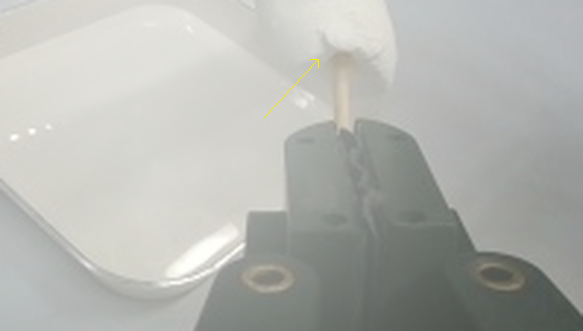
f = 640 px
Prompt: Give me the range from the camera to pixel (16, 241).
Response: 0.213 metres

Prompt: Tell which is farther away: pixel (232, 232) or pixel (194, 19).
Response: pixel (194, 19)

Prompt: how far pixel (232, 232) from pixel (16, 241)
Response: 0.074 metres

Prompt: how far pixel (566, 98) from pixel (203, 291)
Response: 0.238 metres

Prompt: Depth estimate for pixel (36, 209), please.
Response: 0.223 metres

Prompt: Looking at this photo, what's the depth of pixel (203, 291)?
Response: 0.216 metres

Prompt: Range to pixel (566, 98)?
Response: 0.349 metres

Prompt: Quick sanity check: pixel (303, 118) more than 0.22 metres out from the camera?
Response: yes

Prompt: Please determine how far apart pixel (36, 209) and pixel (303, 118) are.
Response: 0.120 metres

